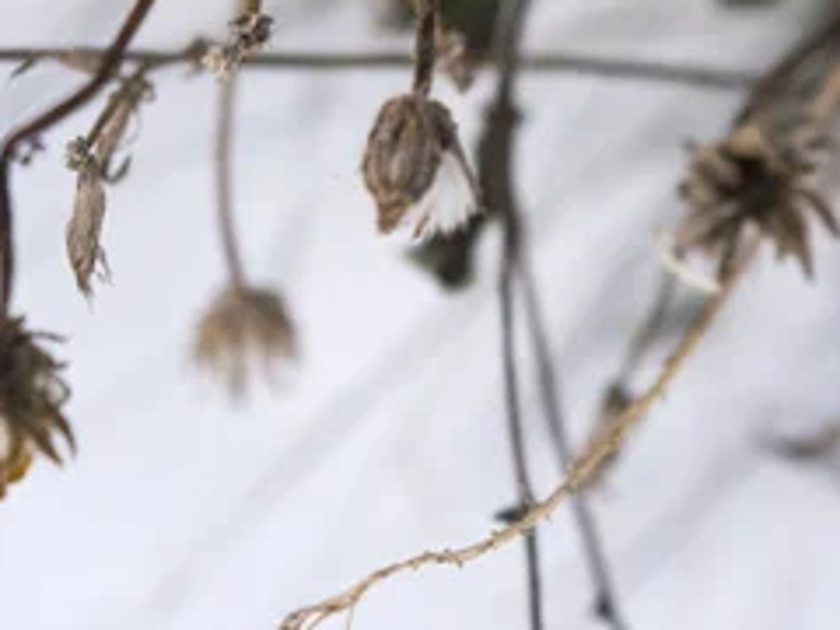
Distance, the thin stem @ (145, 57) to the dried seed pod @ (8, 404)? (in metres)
0.029 metres

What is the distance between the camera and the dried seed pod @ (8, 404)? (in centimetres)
21.6 centimetres

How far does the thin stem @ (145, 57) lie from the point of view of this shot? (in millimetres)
218 millimetres

